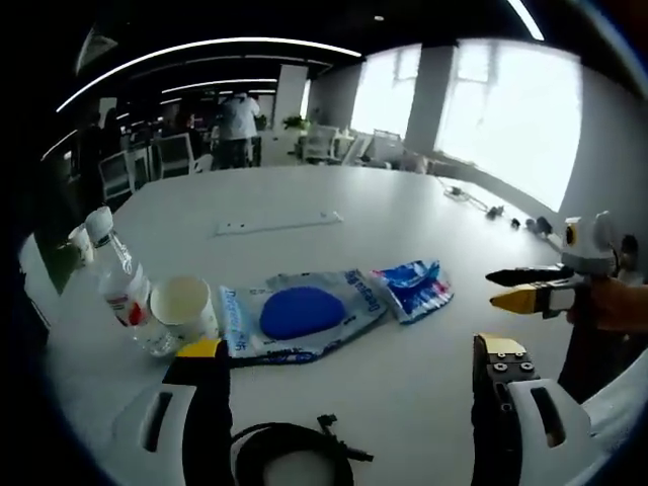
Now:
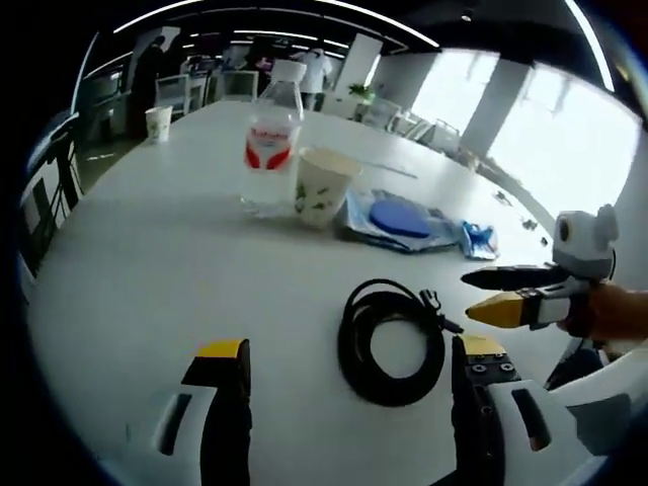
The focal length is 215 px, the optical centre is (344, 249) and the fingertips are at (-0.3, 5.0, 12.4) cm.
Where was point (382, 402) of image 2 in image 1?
out of view
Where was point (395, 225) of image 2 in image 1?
[291, 326]
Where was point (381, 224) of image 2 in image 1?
[272, 332]
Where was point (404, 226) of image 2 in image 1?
[304, 321]
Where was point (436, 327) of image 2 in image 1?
[340, 454]
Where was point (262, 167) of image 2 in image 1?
[129, 325]
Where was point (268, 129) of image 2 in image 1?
[108, 296]
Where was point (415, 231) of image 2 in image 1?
[321, 322]
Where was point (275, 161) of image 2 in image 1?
[135, 317]
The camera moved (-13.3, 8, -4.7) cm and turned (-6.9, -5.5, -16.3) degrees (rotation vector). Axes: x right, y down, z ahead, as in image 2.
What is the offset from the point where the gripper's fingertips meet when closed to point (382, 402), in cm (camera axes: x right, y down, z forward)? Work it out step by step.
In image 1: out of view, so can't triangulate
Depth: about 13.2 cm
Right of the camera: about 2.8 cm
Down from the camera: about 11.6 cm
Offset = (right, down, depth) - fingertips = (2.8, 11.6, 13.2) - (-0.3, 5.0, 12.4) = (3.1, 6.6, 0.8) cm
If I closed now, would that point be between the fingertips? no
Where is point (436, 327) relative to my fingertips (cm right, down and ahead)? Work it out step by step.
In image 1: (340, 454)
Lens distortion: too large to triangulate
Depth: about 19.0 cm
Right of the camera: about 9.1 cm
Down from the camera: about 7.7 cm
Offset = (right, down, depth) - fingertips = (9.1, 7.7, 19.0) - (-0.3, 5.0, 12.4) = (9.4, 2.7, 6.6) cm
If I closed now, would that point be between the fingertips? no
